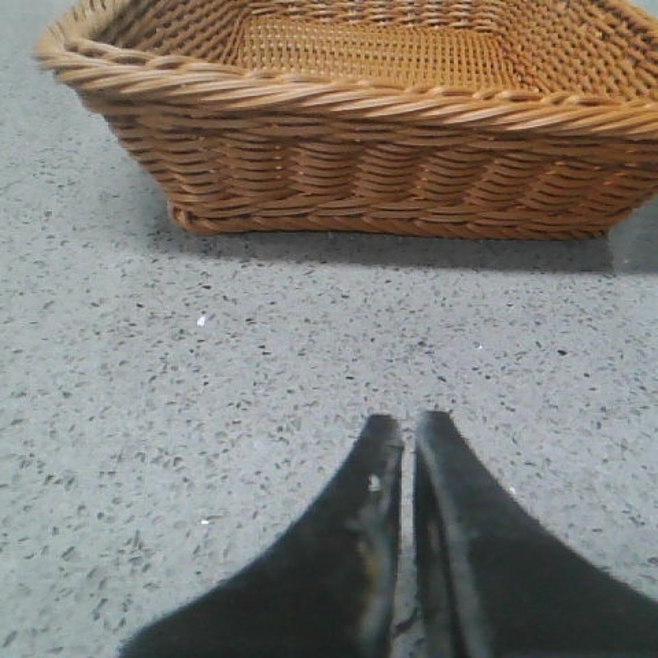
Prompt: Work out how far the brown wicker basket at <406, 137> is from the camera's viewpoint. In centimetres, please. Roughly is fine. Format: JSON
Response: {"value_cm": 21}

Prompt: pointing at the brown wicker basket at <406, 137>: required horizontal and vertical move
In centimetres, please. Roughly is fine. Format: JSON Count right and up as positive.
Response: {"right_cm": 0, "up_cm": 5}

